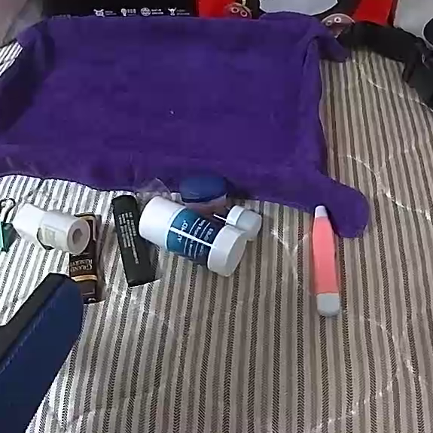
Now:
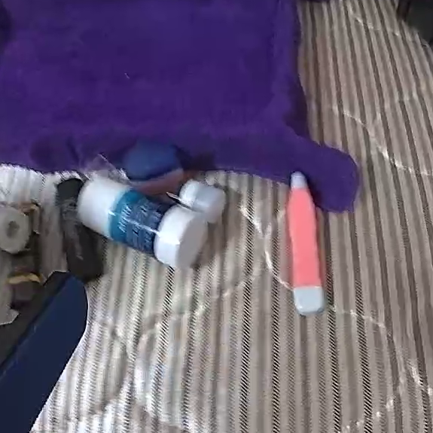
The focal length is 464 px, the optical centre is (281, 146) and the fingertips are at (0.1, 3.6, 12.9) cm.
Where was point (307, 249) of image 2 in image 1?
[327, 265]
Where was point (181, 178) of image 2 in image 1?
[226, 203]
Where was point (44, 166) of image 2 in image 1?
[97, 184]
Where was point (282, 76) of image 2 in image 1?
[308, 125]
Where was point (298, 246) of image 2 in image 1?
[320, 263]
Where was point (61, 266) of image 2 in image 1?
[115, 270]
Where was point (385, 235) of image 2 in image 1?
[387, 258]
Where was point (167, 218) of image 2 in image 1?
[219, 235]
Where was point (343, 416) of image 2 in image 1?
[354, 395]
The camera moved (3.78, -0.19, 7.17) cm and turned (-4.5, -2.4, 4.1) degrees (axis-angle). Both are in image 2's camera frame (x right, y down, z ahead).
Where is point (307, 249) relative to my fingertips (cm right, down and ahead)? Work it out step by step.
In image 1: (327, 265)
Lens distortion: small
With the camera's turn undone = (327, 265) rotated by (4.5, 2.4, -4.1) degrees = (353, 223)
Shift in x = 353 − 307 = 46 px
Pixels from centre = 353 − 281 = 72 px
Depth = (focal length × move right − pixels from centre × move ahead) / shift = (464 × 3.78 − 72 × 7.17) / 46 = (1753.92 − 516.24) / 46 = 1237.68 / 46 = 26.9 cm
Right of the camera = (x − centre x) × depth / focal length = (307 − 281) × 26.9 / 464 = 1.5 cm
Down from the camera = (y − centre y) × depth / focal length = (249 − 146) × 26.9 / 464 = 6.0 cm
From the fingertips = (right, down, depth) − fingertips = (1.5, 6.0, 26.9) − (0.1, 3.6, 12.9) = (1.4, 2.4, 14.0) cm
Would the fingertips close on that exact spot? no
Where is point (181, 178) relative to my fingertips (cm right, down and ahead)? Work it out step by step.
In image 1: (226, 203)
Lens distortion: small
With the camera's turn undone = (226, 203) rotated by (4.5, 2.4, -4.1) degrees = (249, 169)
Shift in x = 249 − 181 = 68 px
Pixels from centre = 249 − 281 = -32 px
Depth = (focal length × move right − pixels from centre × move ahead) / shift = (464 × 3.78 − (-32) × 7.17) / 68 = (1753.92 − (-229.44)) / 68 = 1983.36 / 68 = 29.2 cm
Right of the camera = (x − centre x) × depth / focal length = (181 − 281) × 29.2 / 464 = -6.3 cm
Down from the camera = (y − centre y) × depth / focal length = (178 − 146) × 29.2 / 464 = 2.0 cm
From the fingertips = (right, down, depth) − fingertips = (-6.3, 2.0, 29.2) − (0.1, 3.6, 12.9) = (-6.4, -1.6, 16.3) cm
Would the fingertips close on that exact spot? no
